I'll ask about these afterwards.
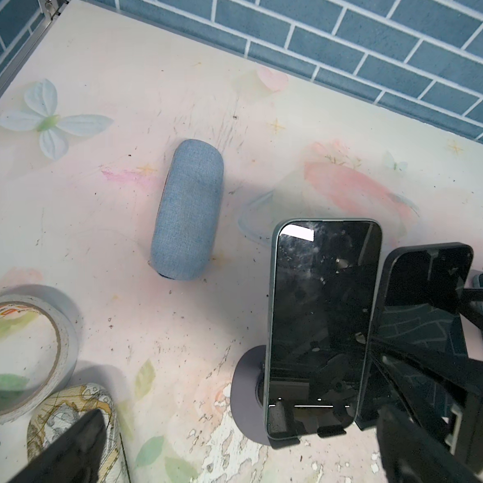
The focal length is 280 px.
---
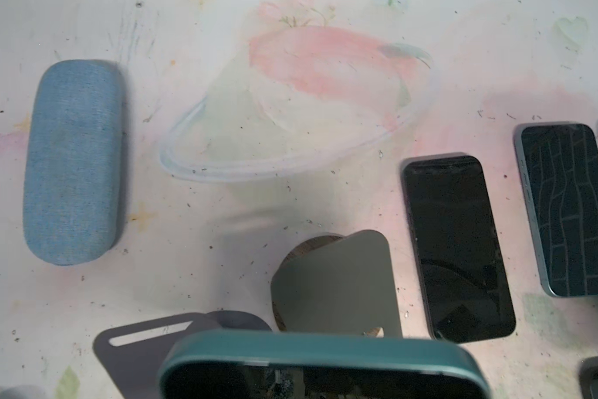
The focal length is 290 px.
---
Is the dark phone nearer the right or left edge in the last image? Right.
